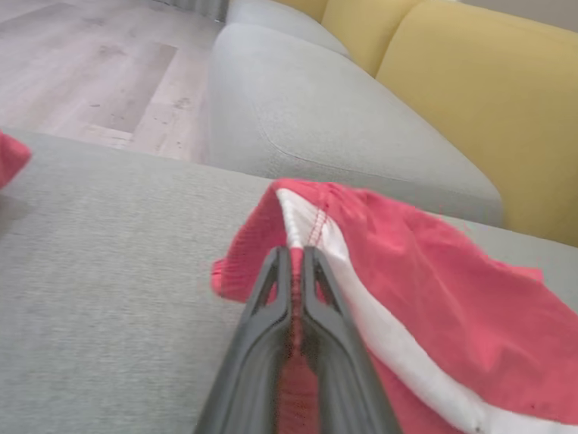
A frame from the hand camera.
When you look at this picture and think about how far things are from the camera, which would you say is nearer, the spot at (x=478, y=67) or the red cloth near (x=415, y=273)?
the red cloth near (x=415, y=273)
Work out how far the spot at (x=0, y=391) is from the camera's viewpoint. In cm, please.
roughly 16.2 cm
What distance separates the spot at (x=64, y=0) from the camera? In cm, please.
roughly 221.7 cm
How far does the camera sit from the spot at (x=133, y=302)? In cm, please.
roughly 22.1 cm
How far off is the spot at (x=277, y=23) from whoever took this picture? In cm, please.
roughly 174.3 cm
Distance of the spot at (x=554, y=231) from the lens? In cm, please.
roughly 73.9 cm
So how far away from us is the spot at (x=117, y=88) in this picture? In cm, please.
roughly 143.8 cm
